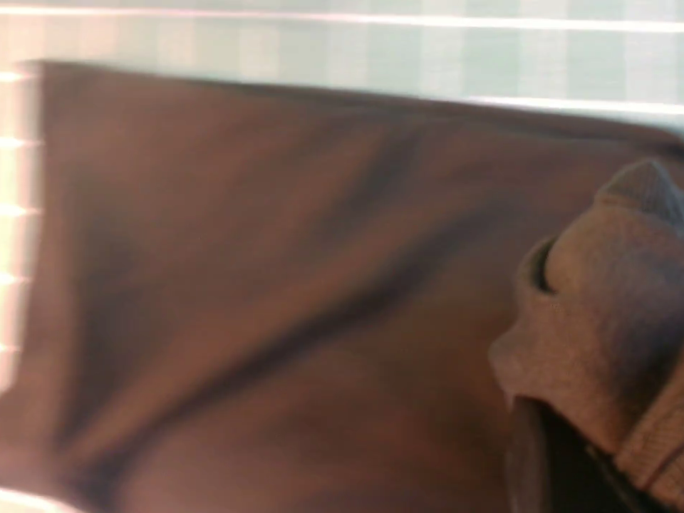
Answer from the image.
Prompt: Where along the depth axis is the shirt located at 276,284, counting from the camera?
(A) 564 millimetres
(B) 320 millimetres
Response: (B) 320 millimetres

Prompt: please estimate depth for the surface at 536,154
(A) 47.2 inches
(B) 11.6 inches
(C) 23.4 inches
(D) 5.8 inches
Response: (B) 11.6 inches

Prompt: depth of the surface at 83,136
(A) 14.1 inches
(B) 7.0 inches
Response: (A) 14.1 inches

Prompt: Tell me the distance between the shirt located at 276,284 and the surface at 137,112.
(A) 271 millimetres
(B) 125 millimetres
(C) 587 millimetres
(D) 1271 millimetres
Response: (B) 125 millimetres

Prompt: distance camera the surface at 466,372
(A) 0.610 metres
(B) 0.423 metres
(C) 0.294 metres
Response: (C) 0.294 metres

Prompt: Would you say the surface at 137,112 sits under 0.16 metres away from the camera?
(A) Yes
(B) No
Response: (B) No

